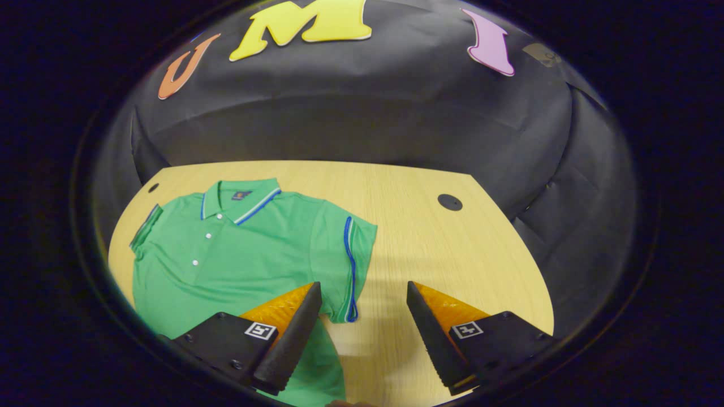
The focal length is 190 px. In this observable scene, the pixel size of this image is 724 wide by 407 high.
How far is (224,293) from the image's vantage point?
13.9 cm

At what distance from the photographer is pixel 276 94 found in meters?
0.28

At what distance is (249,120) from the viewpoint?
32.3cm

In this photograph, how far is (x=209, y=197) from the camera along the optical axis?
265mm

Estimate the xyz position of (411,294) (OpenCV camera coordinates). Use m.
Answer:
(0.040, 0.079, 0.129)

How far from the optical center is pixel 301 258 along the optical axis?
0.672 ft

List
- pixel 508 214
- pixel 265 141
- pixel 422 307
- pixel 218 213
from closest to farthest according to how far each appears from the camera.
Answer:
pixel 422 307 < pixel 218 213 < pixel 265 141 < pixel 508 214

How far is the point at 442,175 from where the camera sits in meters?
0.43

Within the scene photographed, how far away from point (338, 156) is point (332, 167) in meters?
0.04

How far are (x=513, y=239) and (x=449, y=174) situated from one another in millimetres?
259

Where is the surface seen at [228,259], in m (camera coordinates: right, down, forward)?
(-0.174, 0.074, 0.180)

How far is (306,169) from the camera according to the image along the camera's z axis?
15.43 inches

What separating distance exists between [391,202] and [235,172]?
1.253ft

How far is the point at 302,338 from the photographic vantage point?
0.08m

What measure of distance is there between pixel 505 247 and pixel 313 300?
1.038ft

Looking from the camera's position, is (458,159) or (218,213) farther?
(458,159)

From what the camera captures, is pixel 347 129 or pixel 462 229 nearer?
pixel 462 229

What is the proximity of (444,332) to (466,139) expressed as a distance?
46.8 cm

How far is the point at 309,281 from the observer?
180 mm

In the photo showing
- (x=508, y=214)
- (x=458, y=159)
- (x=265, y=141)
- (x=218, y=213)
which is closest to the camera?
(x=218, y=213)

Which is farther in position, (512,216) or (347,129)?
(512,216)

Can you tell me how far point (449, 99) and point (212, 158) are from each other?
0.66 meters

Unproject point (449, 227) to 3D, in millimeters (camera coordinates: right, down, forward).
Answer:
(145, 35, 276)
